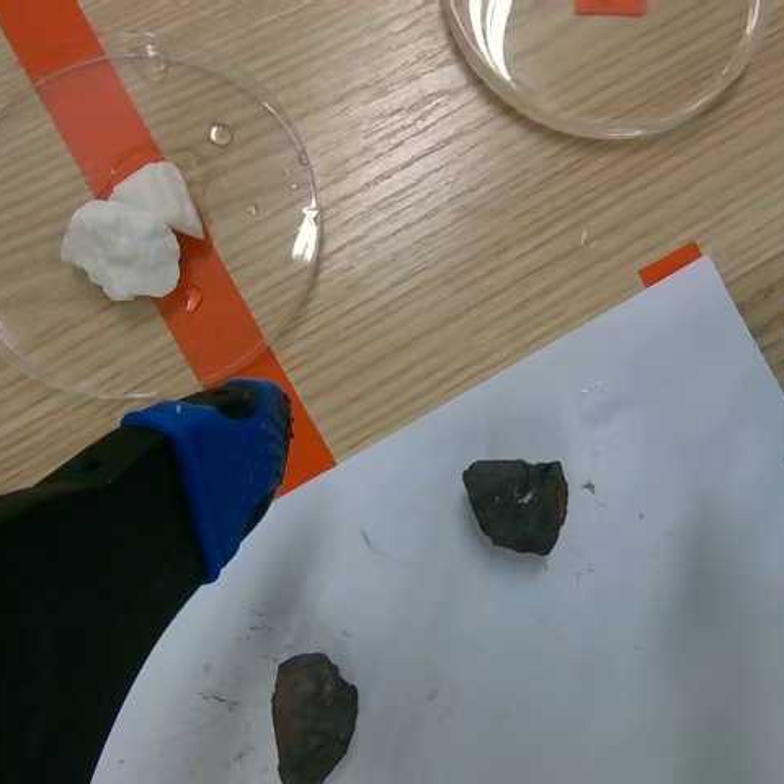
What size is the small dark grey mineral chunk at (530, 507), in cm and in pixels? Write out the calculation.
Actual size ≈ 2.4 cm
Opposite edges: (471, 507), (565, 507)
Apparent size = 565 - 471 = 94 px
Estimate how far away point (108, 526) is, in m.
0.074
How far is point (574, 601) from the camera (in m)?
0.167
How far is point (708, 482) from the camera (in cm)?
17.3
